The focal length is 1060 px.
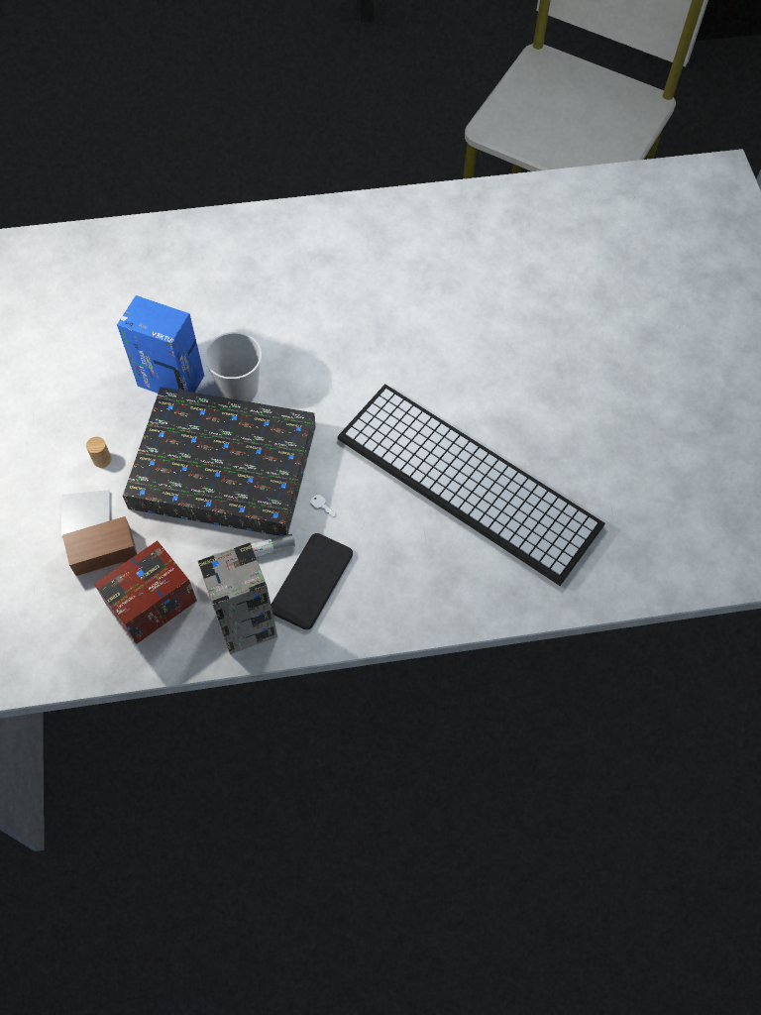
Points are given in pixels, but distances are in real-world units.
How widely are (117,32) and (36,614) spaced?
264.9 centimetres

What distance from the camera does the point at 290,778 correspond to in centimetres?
240.2

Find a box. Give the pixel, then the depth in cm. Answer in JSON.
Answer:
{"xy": [239, 597], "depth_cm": 140.5}

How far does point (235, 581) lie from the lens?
1.409m

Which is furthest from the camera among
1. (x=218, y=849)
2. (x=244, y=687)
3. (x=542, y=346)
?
(x=244, y=687)

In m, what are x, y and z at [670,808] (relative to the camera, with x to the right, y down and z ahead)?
(0.654, 0.679, 2.381)

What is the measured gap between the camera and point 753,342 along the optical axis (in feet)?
6.044

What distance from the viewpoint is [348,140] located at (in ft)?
10.910

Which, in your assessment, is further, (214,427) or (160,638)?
(214,427)

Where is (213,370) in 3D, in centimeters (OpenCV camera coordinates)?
(-27.5, -22.6, 173.7)

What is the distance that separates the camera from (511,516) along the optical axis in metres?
1.663

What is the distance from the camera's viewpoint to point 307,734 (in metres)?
2.449

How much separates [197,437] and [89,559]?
0.258 metres

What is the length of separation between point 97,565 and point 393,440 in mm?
508

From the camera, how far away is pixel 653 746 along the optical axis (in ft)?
8.023

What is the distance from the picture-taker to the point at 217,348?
1.731 m

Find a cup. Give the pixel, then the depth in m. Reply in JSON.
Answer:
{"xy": [233, 363], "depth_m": 1.776}

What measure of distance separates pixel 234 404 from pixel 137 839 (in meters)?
1.135

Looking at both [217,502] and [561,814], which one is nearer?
[217,502]
